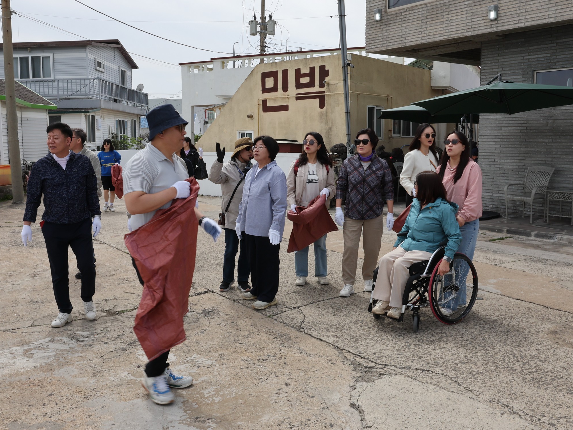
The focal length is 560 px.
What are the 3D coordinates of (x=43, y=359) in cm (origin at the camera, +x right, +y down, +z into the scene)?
(-189, 112, 422)

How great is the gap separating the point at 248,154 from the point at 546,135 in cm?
745

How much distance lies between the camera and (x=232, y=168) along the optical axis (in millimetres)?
6086

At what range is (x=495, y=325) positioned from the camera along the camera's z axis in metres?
5.06

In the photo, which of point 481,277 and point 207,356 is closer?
point 207,356

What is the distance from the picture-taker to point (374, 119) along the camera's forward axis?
17.3m

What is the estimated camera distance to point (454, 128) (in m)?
20.4

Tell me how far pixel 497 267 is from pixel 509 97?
3.58 meters

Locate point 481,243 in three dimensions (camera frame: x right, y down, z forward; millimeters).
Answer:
(3106, 463, 9097)

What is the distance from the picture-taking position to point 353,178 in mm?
5864

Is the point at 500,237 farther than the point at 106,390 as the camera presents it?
Yes

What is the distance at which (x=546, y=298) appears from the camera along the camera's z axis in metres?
5.93

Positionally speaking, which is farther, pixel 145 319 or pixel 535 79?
pixel 535 79

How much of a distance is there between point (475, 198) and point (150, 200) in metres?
3.09

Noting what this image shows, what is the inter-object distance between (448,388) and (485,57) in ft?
32.9

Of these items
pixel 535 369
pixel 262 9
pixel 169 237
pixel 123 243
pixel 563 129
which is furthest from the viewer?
pixel 262 9

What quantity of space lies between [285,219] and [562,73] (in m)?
8.22

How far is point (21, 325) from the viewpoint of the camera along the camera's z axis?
16.5 feet

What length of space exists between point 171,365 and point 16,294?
2.87m

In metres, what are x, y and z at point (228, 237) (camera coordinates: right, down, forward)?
(-0.65, 0.25, 6.14)

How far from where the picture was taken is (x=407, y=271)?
4829 millimetres

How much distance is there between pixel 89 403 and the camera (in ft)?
11.4

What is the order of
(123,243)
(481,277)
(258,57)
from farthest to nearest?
(258,57)
(123,243)
(481,277)
